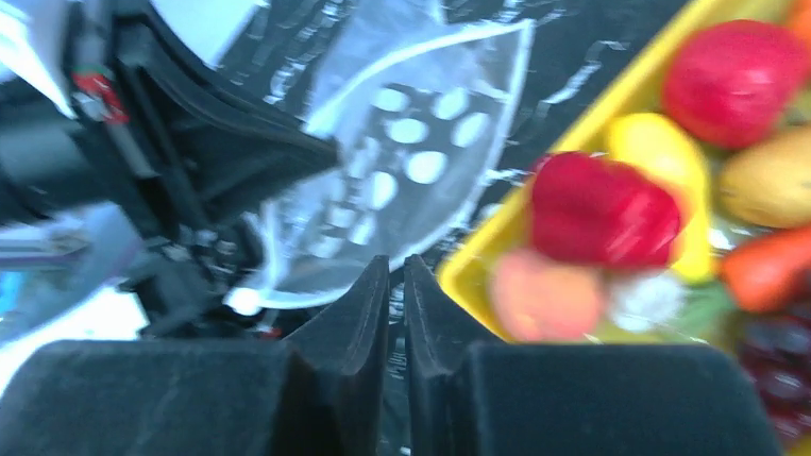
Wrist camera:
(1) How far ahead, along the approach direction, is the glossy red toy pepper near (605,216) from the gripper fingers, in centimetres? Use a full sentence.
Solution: Along the tool axis, the glossy red toy pepper near (605,216) sits beyond the tool tip by 6.9 centimetres.
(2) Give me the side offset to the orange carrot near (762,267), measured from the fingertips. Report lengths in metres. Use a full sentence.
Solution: The lateral shift required before the jaws line up with the orange carrot near (762,267) is 0.234 metres right.
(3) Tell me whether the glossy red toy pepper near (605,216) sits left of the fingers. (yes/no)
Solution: no
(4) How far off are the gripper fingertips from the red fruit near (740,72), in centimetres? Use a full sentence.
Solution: The red fruit near (740,72) lies roughly 25.8 centimetres from the fingertips.
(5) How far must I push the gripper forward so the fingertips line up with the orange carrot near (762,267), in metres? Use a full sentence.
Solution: To be level with the orange carrot near (762,267), the gripper must still advance 0.068 metres.
